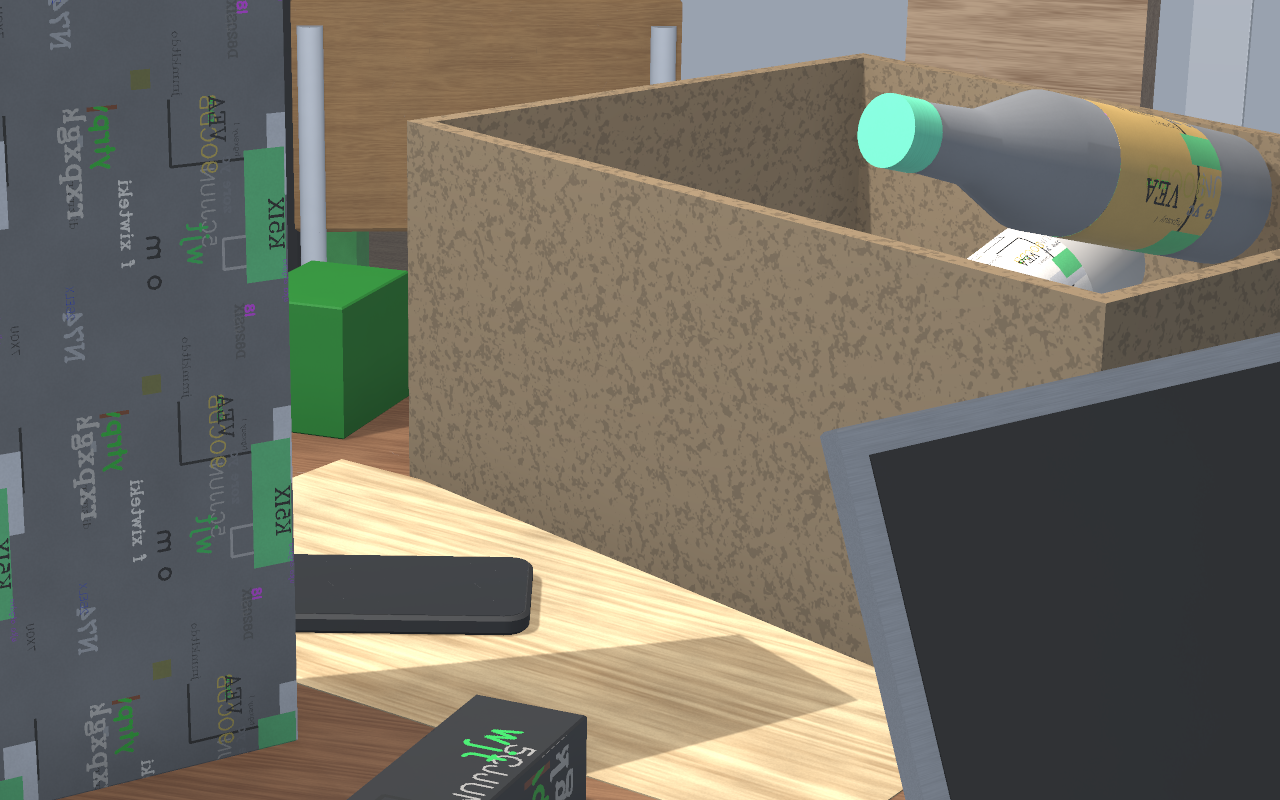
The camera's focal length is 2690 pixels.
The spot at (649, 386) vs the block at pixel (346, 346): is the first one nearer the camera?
yep

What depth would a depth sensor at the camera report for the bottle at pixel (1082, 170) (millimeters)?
1110 mm

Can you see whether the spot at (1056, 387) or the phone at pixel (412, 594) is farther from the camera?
the phone at pixel (412, 594)

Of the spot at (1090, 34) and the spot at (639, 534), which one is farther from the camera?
the spot at (1090, 34)

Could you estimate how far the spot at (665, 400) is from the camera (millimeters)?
1119 mm

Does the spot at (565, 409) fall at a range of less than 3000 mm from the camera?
yep

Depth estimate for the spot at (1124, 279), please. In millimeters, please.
1225 mm

